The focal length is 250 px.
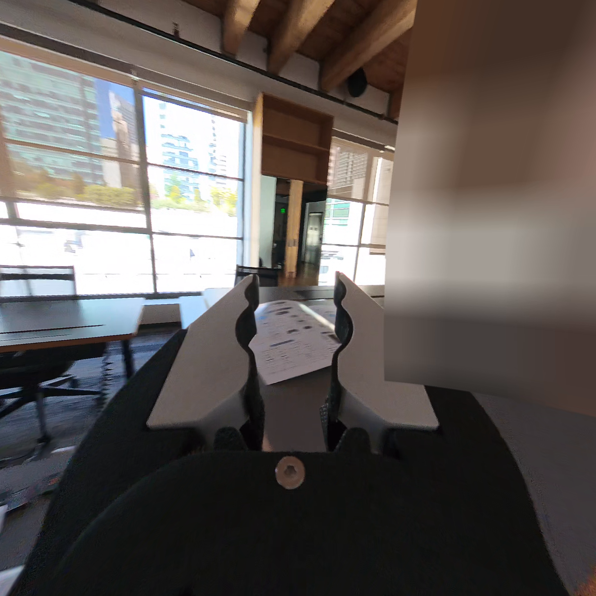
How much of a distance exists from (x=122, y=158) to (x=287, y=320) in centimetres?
349.5

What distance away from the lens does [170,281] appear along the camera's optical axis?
345.3 cm

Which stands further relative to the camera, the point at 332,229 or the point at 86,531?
the point at 332,229

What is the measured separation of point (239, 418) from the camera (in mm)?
73

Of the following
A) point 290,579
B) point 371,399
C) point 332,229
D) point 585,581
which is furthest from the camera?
point 332,229

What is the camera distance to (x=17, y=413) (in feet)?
5.593

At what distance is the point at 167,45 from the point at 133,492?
12.497ft

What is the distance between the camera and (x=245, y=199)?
11.488 feet

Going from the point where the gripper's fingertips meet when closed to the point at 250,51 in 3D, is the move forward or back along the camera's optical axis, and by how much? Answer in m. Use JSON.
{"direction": "forward", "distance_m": 2.679}

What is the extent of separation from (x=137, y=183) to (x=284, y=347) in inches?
138.25

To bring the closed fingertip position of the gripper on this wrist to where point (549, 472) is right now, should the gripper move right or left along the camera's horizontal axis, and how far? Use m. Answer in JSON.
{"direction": "right", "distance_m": 0.221}

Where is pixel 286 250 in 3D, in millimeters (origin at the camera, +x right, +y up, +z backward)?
(-155, 632, -3339)

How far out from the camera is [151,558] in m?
0.040

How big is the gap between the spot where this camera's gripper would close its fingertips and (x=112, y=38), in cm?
371.2

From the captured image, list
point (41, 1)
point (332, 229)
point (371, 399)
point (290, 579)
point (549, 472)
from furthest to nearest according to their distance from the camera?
point (332, 229) > point (41, 1) > point (549, 472) > point (371, 399) > point (290, 579)

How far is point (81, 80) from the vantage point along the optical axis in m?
2.532

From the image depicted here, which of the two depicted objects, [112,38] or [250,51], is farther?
[250,51]

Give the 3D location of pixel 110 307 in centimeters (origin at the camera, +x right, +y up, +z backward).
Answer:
(-128.3, -6.2, -170.7)

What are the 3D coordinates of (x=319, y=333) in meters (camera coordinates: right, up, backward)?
(0.038, -0.062, -0.437)

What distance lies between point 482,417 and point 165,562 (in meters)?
0.073

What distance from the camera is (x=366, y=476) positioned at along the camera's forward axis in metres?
0.049

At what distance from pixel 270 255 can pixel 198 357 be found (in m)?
3.256

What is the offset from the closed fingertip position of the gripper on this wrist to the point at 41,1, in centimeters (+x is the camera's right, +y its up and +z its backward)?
(-216.2, 248.8, -195.5)

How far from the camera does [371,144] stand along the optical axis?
3.848 m

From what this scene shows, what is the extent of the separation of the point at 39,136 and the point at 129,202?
89.6cm

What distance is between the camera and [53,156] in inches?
102.57

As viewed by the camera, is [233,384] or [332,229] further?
[332,229]
